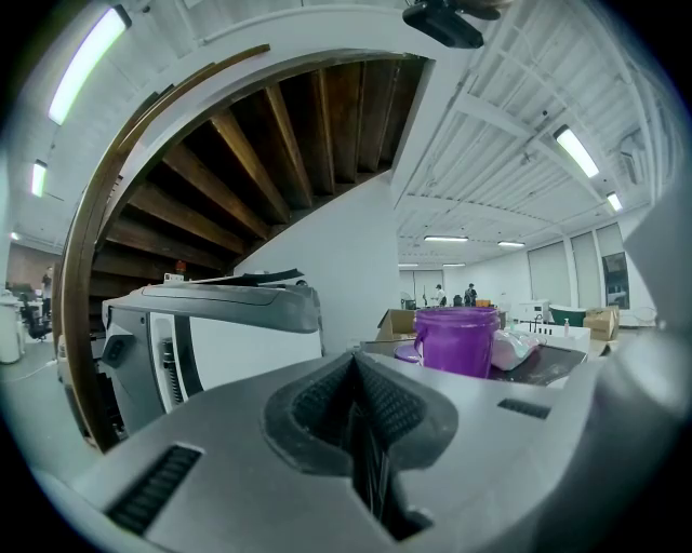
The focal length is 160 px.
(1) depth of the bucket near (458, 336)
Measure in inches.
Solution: The camera is 8.6 in from the bucket near (458, 336).
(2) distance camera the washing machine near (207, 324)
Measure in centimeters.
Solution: That's 24.3 cm.
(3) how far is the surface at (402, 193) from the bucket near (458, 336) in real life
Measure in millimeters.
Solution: roughly 2223 mm
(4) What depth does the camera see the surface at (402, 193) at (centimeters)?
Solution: 201.4 cm from the camera.
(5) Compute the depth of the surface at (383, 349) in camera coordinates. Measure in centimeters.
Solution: Somewhere near 55.5 cm.
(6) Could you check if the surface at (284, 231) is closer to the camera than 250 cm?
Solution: yes
